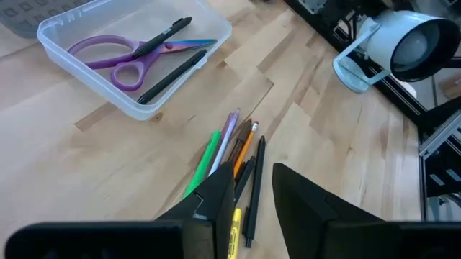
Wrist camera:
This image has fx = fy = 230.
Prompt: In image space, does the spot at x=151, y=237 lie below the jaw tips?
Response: Yes

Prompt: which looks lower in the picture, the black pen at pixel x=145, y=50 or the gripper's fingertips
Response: The gripper's fingertips

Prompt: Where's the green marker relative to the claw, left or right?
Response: Left

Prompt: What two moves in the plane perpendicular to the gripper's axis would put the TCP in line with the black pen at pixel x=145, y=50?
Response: 0.127 metres left / 0.054 metres up

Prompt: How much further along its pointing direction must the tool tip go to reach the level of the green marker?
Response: 0.155 metres

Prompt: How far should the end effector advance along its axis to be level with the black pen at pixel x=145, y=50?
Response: 0.230 metres

